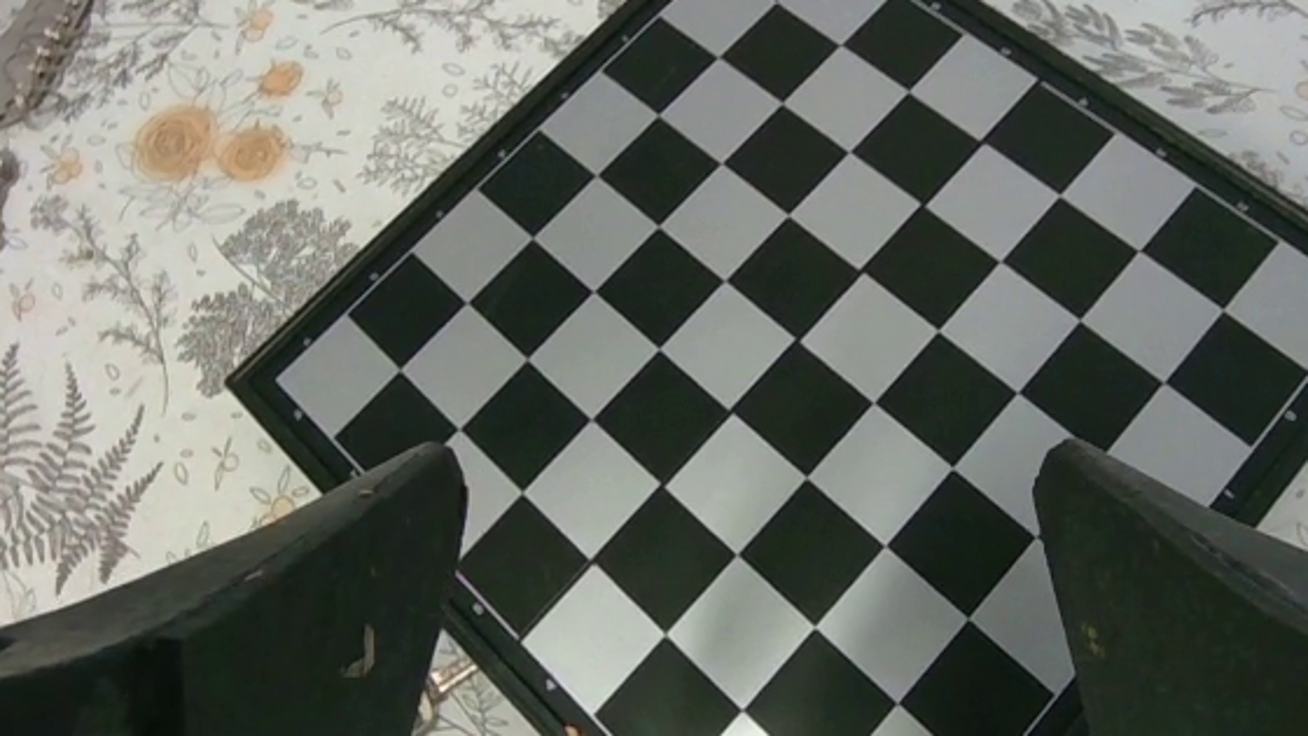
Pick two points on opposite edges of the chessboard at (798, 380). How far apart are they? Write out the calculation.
True size ~ 31.1 cm
Edge pixels: (533, 722), (1053, 54)
Size in the image = sqrt((1053 - 533)**2 + (722 - 54)**2) = 847 px
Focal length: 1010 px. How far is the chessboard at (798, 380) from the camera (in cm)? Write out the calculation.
Depth = focal length * true size / size in the image = 1010 * 31.1 / 847 = 37.1 cm
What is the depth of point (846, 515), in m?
0.344
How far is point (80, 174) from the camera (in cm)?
45.6
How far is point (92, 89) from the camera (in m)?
0.471
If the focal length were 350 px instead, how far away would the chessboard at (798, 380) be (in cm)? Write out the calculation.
Depth = focal length * true size / size in the image = 350 * 31.1 / 847 = 12.9 cm
